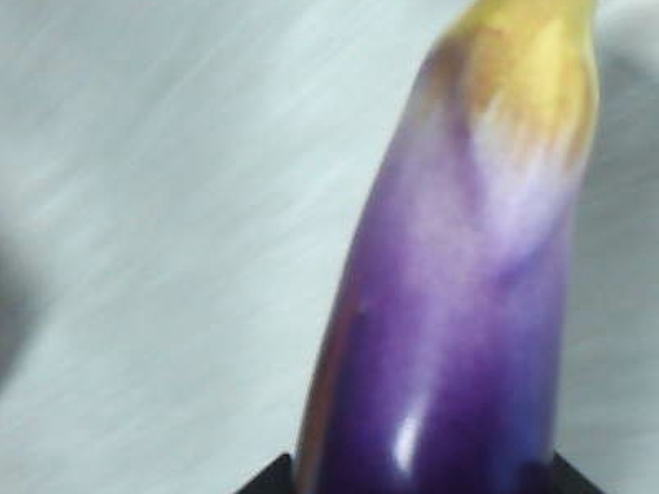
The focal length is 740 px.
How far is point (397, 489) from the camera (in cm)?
8.3
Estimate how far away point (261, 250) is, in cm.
26.7
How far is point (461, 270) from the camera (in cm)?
8.9
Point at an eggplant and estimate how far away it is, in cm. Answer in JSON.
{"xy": [445, 399], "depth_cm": 8.5}
